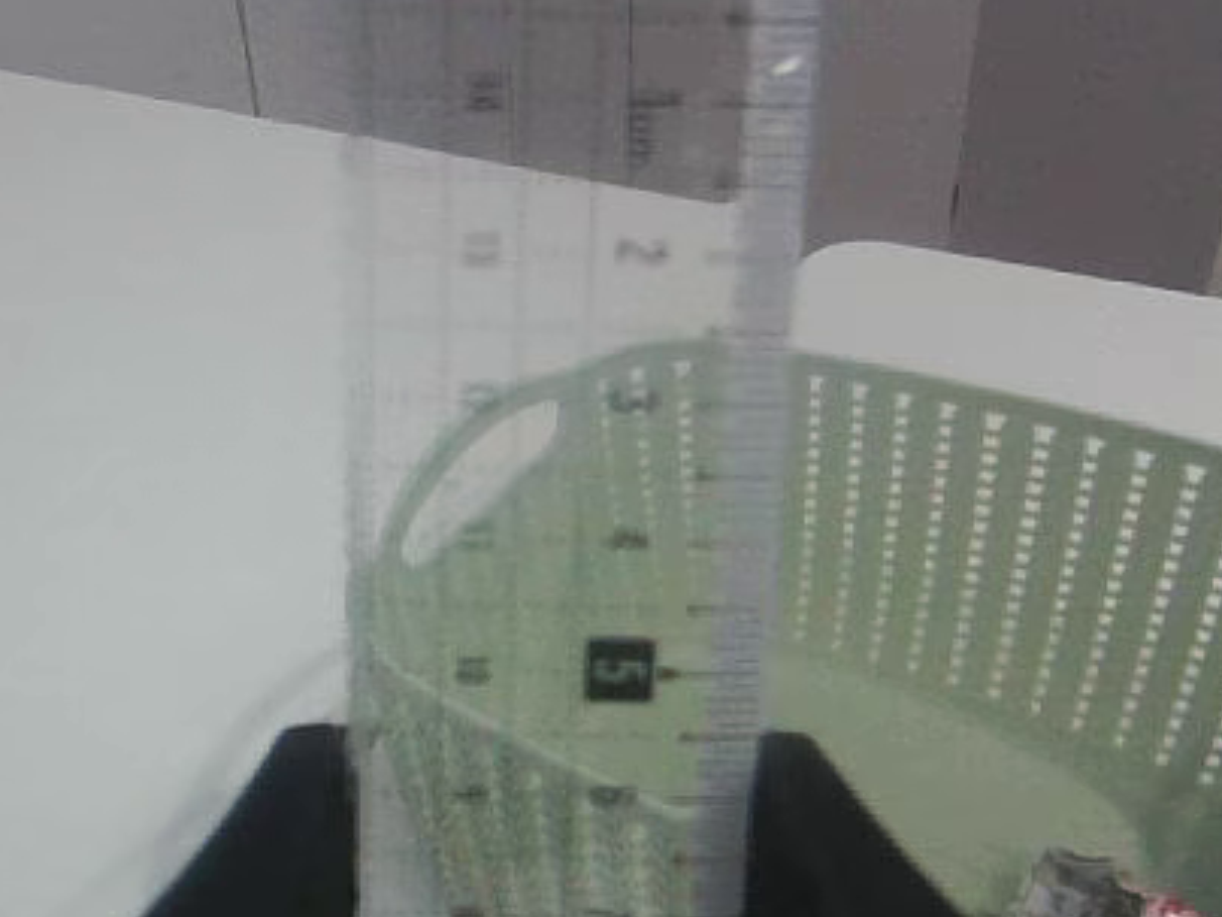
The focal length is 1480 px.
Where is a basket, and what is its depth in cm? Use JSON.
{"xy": [1066, 627], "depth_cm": 37.5}
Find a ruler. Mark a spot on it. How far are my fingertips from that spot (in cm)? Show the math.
Where the fingertips would meet: at (547, 842), depth ≈ 12.0 cm
Ruler: at (588, 22), depth ≈ 9.8 cm
Forward = object depth − fingertip depth = 9.8 − 12.0 = -2.2 cm
Right of the fingertips ≈ 0.2 cm
Down from the fingertips ≈ -6.0 cm
Total distance = √(forward² + right² + down²) = √((-2.2)² + 0.2² + (-6.0)²) = 6.4 cm
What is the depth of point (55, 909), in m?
0.36
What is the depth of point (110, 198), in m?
0.73
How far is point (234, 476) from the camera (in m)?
0.52
